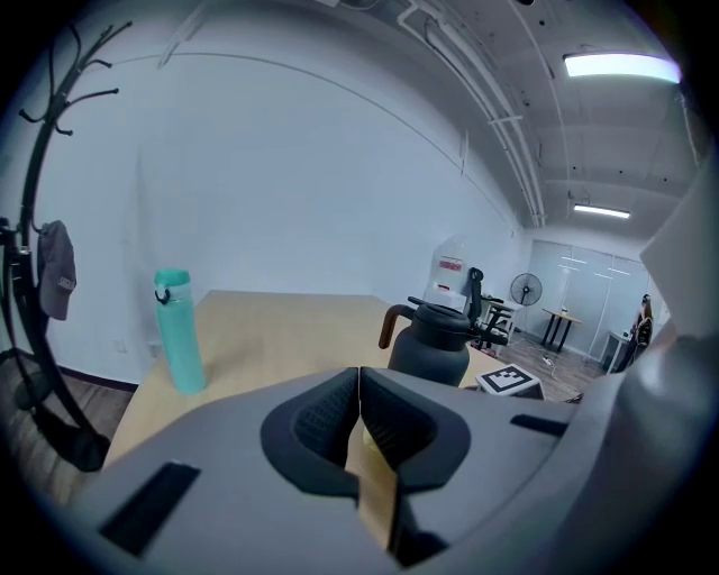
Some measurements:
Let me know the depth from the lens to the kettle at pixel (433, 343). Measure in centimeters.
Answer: 26.5 cm
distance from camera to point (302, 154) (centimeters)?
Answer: 80.5 cm
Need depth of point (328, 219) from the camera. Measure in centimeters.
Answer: 98.8 cm
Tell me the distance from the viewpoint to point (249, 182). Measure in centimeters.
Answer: 72.2 cm
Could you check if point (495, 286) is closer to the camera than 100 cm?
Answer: no
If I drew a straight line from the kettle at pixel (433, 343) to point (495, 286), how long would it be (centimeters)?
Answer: 313.7 cm
